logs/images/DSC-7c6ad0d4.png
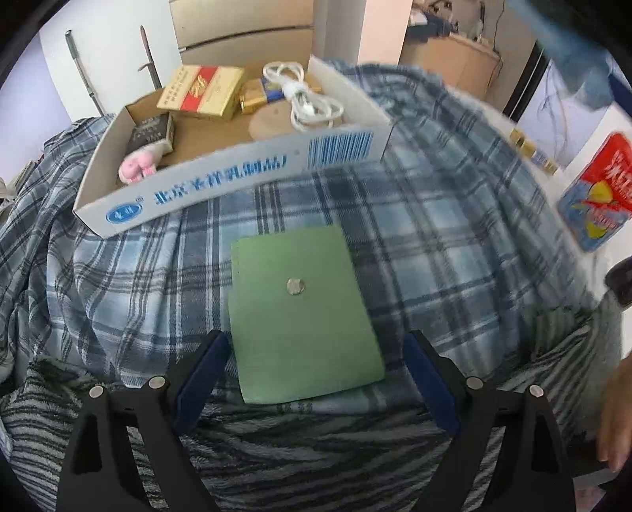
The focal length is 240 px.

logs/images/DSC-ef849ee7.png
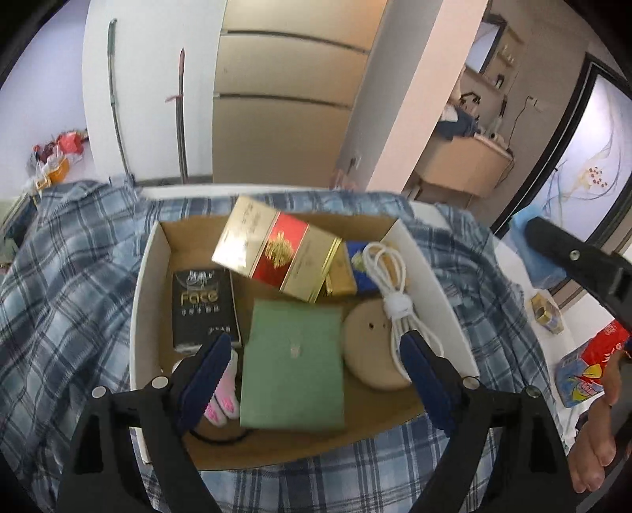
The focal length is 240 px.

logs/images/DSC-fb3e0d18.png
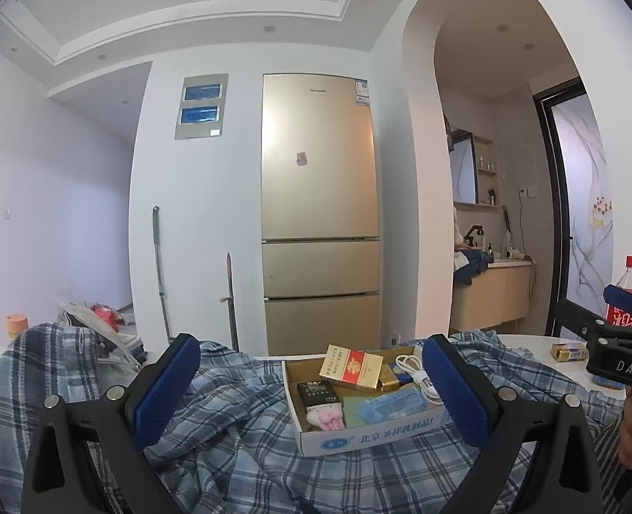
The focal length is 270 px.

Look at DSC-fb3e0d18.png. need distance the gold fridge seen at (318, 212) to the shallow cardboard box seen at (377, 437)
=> 100.0 centimetres
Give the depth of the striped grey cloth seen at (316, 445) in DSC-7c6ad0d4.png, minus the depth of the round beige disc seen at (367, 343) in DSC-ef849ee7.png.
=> -10.3 centimetres
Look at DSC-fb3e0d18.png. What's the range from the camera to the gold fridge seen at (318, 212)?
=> 116.1 centimetres
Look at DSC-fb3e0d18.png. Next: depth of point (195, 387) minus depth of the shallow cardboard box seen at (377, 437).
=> 9.1 centimetres
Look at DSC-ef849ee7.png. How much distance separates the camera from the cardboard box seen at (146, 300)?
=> 13.9 centimetres
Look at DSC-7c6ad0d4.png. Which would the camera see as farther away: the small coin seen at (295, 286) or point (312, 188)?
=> Point (312, 188)
